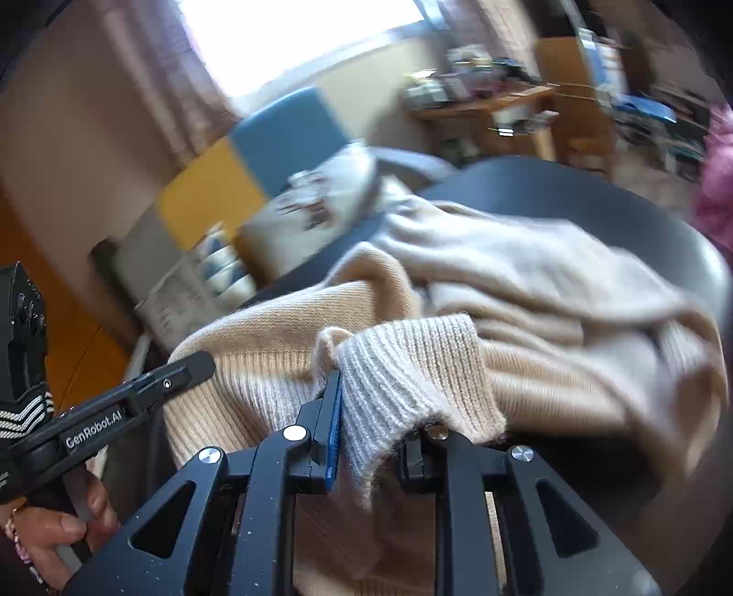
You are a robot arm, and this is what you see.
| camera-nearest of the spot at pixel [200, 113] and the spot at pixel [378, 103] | the spot at pixel [200, 113] |
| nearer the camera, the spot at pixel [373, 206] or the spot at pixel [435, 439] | the spot at pixel [435, 439] |
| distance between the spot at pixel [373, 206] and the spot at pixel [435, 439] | 83.9 cm |
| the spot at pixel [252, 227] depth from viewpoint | 85.5 cm |
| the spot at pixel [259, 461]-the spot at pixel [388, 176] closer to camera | the spot at pixel [259, 461] |
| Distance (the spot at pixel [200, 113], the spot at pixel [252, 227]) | 57.3 cm |
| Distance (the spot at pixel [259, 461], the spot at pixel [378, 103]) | 142.2 cm |
